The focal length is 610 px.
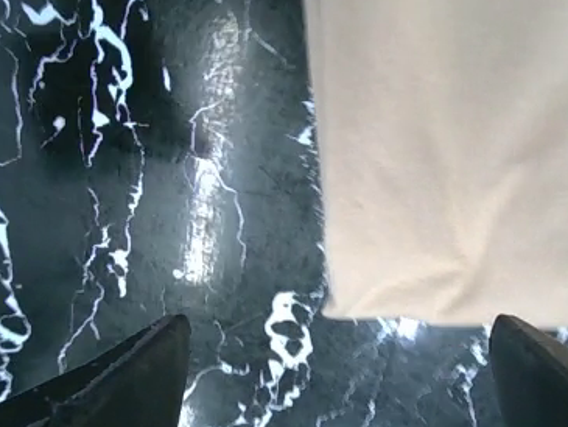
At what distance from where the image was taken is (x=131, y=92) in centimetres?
28.9

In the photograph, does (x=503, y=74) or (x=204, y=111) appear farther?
(x=204, y=111)

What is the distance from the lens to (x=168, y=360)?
0.440ft

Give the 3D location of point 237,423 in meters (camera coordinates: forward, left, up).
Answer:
(0.337, 0.026, -0.117)

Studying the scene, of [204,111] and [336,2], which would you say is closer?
[336,2]

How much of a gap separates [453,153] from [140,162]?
14.9cm

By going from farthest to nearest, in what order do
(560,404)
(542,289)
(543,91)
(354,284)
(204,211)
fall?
(204,211), (354,284), (542,289), (543,91), (560,404)

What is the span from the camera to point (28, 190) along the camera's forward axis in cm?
31.8

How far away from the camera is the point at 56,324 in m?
0.342

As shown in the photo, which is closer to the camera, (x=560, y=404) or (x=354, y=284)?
(x=560, y=404)

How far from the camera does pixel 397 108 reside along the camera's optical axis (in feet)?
0.754

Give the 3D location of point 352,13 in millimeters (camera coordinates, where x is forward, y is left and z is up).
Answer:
(223, -25, 72)

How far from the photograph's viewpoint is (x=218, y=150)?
28.8 cm

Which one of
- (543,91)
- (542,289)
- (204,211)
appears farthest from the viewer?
(204,211)

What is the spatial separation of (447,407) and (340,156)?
0.496ft

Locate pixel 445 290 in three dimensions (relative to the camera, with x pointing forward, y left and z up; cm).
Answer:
(25.7, -7.0, -3.3)

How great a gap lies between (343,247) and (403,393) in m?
0.101

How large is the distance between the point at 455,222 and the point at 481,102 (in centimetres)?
4.9

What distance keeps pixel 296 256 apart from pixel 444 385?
10.1cm

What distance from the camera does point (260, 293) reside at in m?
0.307

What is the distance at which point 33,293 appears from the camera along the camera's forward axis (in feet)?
1.109

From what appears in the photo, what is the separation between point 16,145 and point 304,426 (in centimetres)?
20.5

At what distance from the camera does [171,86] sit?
0.283 metres
